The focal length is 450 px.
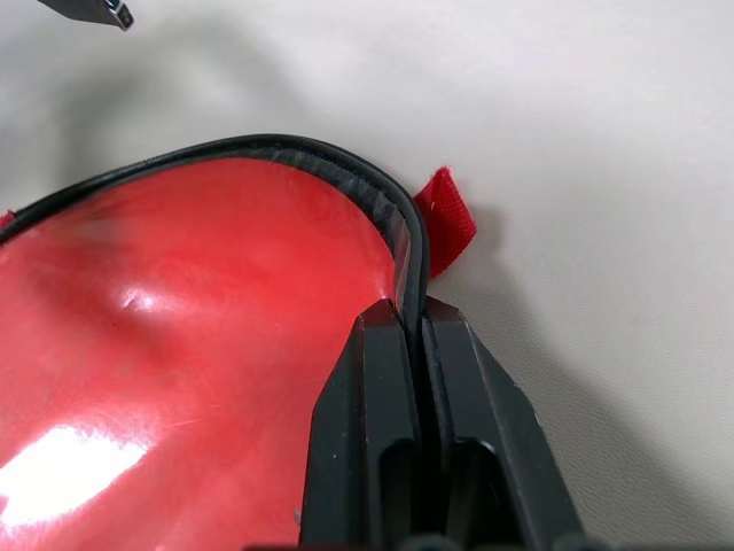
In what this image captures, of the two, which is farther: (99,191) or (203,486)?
(99,191)

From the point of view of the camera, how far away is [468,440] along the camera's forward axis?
2.37 inches

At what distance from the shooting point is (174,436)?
4.28 inches

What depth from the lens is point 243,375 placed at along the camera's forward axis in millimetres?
112

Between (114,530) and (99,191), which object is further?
(99,191)

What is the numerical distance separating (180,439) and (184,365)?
0.063ft

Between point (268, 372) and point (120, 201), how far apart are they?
3.53 inches

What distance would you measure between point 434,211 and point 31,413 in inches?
4.87

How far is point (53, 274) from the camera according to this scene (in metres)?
0.14

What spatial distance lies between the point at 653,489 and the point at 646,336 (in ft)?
0.12

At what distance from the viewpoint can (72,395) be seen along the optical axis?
0.12 meters

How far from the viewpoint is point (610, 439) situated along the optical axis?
98 mm

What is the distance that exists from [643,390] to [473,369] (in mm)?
61

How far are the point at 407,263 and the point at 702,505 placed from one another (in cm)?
7.6

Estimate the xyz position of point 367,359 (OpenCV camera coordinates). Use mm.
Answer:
(1, 13, 68)

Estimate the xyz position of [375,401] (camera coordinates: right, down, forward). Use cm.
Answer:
(0.2, 1.8, 6.4)

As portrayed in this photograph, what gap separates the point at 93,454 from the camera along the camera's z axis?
0.368ft

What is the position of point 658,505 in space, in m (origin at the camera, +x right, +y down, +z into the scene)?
(0.059, 0.046, 0.089)

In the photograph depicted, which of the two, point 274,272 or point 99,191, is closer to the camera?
point 274,272

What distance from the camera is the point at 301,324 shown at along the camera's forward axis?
0.362ft

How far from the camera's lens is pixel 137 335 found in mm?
125
